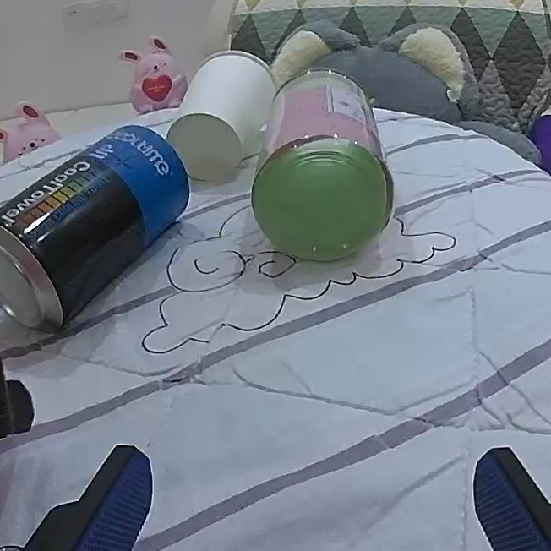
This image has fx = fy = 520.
Input: Width across the green lid at (x=321, y=197), please. Use centimeters.
Output: 6.3
Input: What depth would a depth sensor at the camera report for the white paper cup, in centimeters?
Output: 30.6
Input: Camera distance of the green lid at (x=321, y=197), in centimeters?
Output: 22.9
